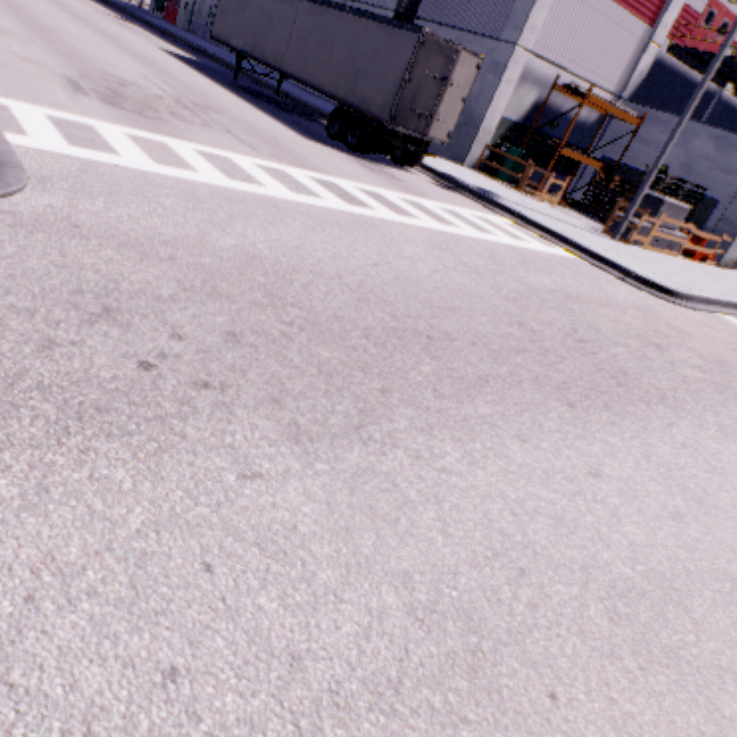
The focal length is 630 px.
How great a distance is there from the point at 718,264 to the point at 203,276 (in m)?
26.8

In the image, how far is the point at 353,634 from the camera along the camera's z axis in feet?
10.9

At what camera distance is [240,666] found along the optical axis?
2895 mm

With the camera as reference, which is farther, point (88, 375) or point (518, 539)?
point (518, 539)

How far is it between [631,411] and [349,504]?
521cm

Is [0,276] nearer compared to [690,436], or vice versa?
[0,276]

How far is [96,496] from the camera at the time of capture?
3.44 m

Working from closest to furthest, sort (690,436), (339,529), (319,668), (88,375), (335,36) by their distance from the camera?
(319,668), (339,529), (88,375), (690,436), (335,36)

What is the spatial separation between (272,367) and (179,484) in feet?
6.45

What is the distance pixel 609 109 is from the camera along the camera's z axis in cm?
2821

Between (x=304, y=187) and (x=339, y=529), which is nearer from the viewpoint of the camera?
(x=339, y=529)

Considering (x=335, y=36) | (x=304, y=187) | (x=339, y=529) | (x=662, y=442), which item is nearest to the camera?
(x=339, y=529)

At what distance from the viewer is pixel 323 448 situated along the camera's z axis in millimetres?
4780

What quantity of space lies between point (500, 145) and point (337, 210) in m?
17.6

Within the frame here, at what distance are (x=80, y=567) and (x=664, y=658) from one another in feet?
11.8

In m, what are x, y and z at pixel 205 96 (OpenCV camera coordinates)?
(-5.37, -8.81, 20.19)

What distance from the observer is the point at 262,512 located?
388 centimetres

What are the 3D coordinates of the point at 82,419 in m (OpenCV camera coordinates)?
(-1.88, 0.33, 3.97)

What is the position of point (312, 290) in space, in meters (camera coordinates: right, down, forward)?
(-0.73, -0.95, 7.78)

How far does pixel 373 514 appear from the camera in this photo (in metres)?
4.31

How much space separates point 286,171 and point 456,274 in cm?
507

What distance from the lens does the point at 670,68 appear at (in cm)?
3228

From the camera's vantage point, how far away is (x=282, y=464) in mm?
4397
